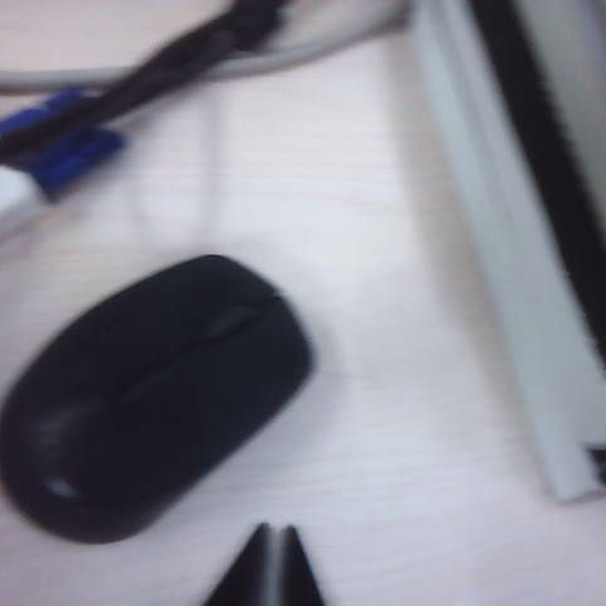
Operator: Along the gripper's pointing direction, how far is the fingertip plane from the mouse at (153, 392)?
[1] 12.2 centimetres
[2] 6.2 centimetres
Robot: [2] 6.2 centimetres
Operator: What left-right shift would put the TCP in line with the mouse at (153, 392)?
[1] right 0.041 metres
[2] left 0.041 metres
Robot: [2] left 0.041 metres
